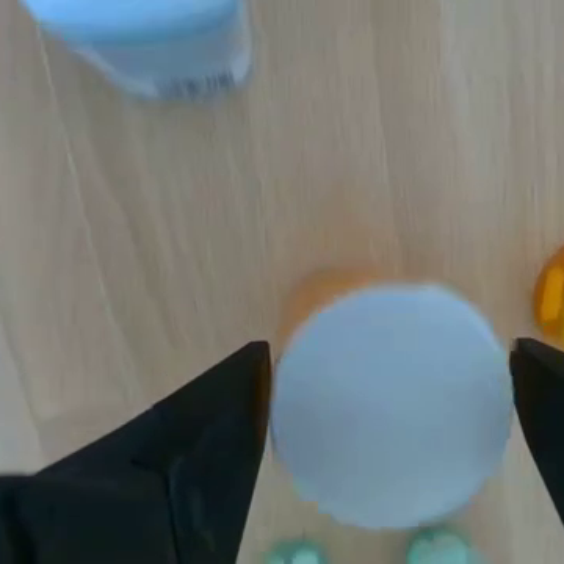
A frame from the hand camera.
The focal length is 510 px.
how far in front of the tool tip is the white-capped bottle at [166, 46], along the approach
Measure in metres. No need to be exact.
0.01
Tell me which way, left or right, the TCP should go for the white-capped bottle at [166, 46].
left
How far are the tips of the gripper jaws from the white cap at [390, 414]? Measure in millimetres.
21
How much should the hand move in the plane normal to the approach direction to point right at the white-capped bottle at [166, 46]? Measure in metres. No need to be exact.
left 0.04, up 0.06
